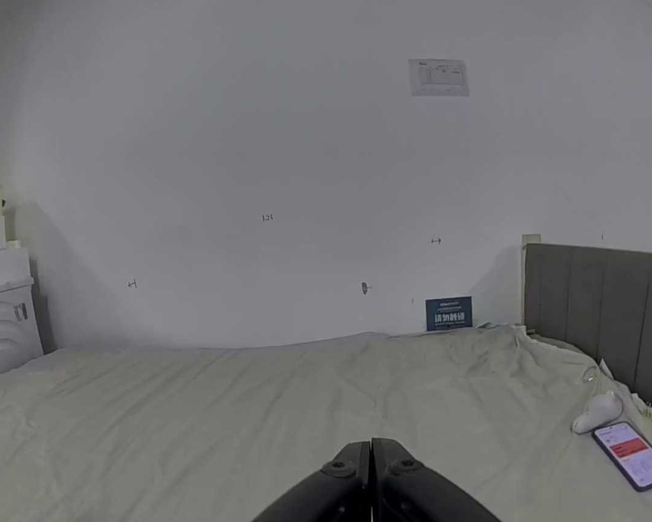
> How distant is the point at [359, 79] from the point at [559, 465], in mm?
Just about 1310 mm.
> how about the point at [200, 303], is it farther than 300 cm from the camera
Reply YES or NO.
NO
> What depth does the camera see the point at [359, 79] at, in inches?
About 47.1 in from the camera.
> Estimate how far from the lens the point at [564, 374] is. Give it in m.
Close to 0.627 m.
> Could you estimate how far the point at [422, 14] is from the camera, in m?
That's 1.146 m.
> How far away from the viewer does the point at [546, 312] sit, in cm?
The camera is 88.7 cm from the point at [546, 312].
